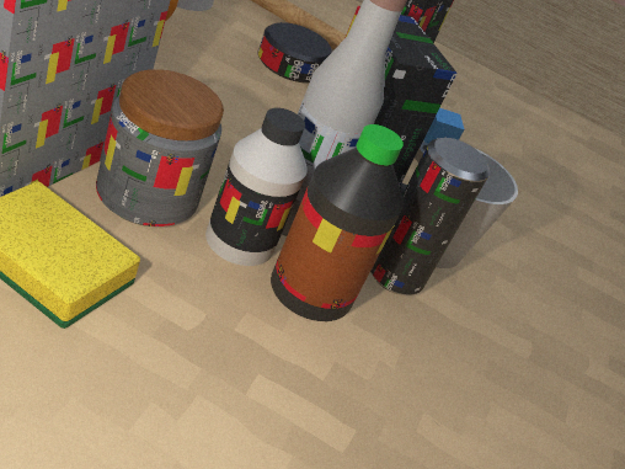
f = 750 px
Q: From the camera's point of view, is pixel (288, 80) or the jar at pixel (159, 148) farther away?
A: pixel (288, 80)
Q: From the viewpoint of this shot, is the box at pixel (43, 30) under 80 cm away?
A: yes
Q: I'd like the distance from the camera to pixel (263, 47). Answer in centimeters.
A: roughly 85.7 cm
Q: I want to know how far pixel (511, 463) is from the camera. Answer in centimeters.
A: roughly 54.1 cm
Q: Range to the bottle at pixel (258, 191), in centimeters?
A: roughly 55.6 cm
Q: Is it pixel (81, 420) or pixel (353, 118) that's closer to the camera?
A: pixel (81, 420)
